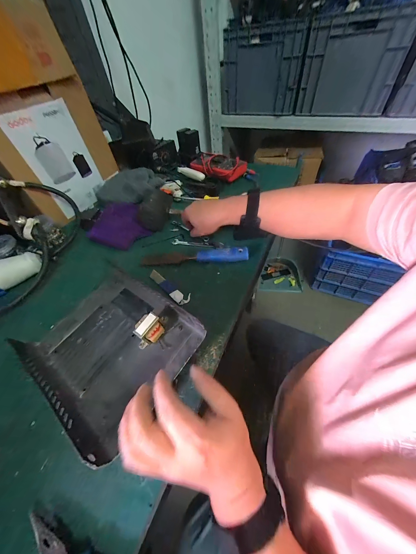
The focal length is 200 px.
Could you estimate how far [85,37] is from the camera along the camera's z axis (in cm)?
65.1

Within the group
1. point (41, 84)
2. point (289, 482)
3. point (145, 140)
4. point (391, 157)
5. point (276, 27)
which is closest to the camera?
point (289, 482)

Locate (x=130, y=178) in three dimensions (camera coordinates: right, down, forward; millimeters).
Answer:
(-243, -309, 637)

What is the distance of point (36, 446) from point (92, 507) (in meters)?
0.107

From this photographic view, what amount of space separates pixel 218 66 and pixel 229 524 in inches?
70.61

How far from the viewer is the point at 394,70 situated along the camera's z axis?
2.782 ft

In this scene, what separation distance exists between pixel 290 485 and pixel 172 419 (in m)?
0.194

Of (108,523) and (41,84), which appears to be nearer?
(108,523)

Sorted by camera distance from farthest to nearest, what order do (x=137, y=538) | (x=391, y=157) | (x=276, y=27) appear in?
(x=391, y=157) > (x=276, y=27) > (x=137, y=538)

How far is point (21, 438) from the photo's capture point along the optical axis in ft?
0.874

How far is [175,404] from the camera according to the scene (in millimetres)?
178

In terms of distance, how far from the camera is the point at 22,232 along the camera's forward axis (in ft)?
1.498

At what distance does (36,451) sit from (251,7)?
239.2cm

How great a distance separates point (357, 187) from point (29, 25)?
660mm

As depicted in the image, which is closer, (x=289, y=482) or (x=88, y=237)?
(x=289, y=482)

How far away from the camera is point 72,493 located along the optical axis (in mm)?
229

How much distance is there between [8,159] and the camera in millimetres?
441

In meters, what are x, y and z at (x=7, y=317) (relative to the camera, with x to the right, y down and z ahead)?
(-0.379, 0.077, 0.385)

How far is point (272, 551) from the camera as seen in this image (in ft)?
0.570

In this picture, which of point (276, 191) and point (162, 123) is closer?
point (276, 191)

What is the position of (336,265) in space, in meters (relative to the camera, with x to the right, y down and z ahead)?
(0.701, -0.061, 1.111)

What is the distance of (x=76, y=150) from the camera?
0.529 m

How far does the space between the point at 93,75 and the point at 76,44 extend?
0.076 meters
